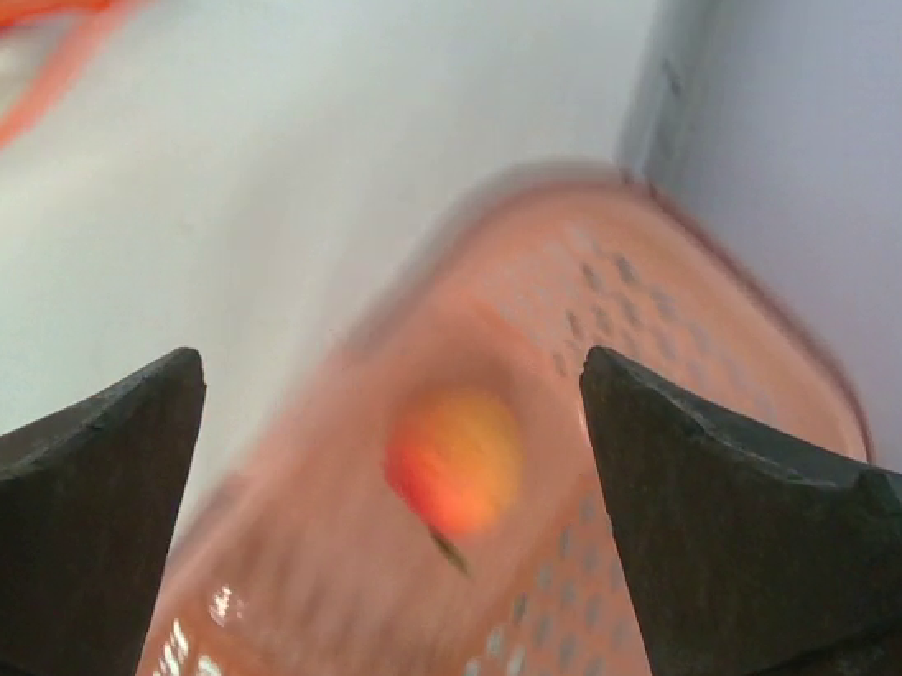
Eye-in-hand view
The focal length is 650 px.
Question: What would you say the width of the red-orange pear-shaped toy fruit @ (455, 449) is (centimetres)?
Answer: 8

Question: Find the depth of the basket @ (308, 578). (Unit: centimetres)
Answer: 35

